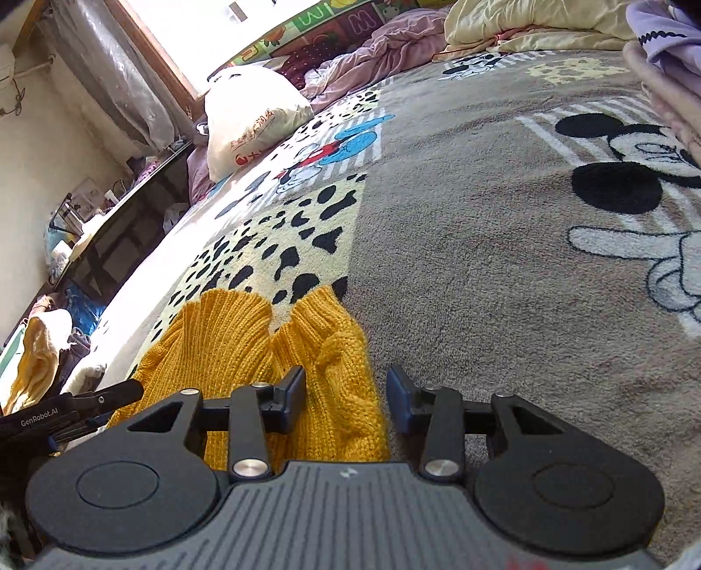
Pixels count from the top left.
[INFO] estimated depth of the spot at pixel (210, 99): 91.3 centimeters
[INFO] distance from camera to the spot at pixel (327, 438): 12.5 centimeters
[INFO] distance camera to the spot at pixel (144, 247): 177.1 centimeters
[INFO] straight-line distance the spot at pixel (144, 247) to the spot at pixel (327, 438): 211.3 centimeters
[INFO] direct distance the spot at pixel (245, 43)–the spot at pixel (111, 70): 76.1 centimeters
[INFO] the spot at pixel (111, 70) distance from viewpoint: 106.4 centimeters
